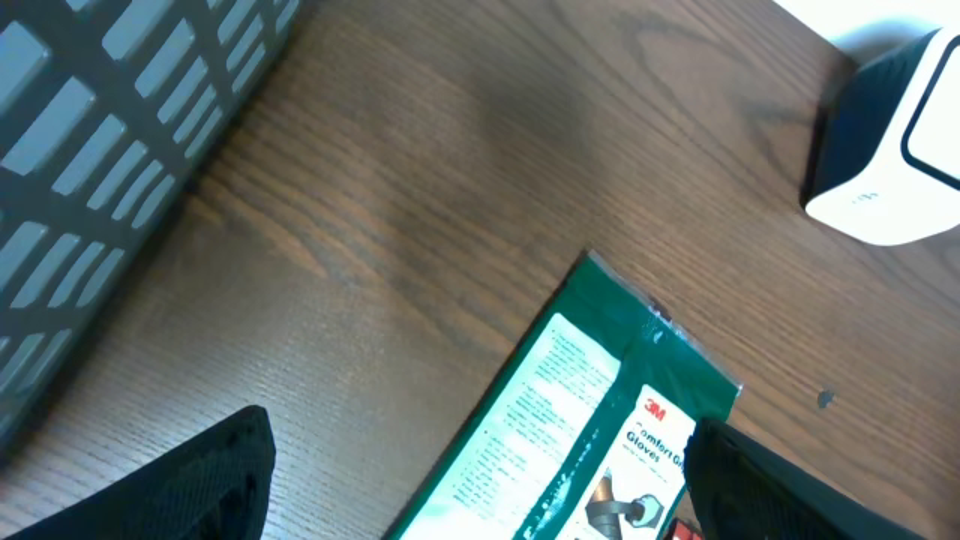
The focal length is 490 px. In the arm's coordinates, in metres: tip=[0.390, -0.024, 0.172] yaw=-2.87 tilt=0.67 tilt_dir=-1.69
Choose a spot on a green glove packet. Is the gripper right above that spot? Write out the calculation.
Green glove packet: pixel (561, 464)
Spot straight below the gripper: (387, 380)
Error right in the image: about 0.095 m
Error up in the image: about -0.045 m
Image right, in the arm's axes = (cos(yaw), sin(yaw)) = (cos(-2.87), sin(-2.87)) = (-0.963, -0.268)
Image up, in the arm's axes = (-sin(yaw), cos(yaw)) = (0.268, -0.963)
Move = error right * image right + error up * image up = 0.095 * (-0.963, -0.268) + (-0.045) * (0.268, -0.963) = (-0.104, 0.018) m
New position = tip + move = (0.390, -0.024) + (-0.104, 0.018) = (0.286, -0.006) m
Distance to move = sqrt((-0.104)^2 + 0.018^2) = 0.106 m
Lined up (within 0.02 m)? 0.106 >= 0.02, so no
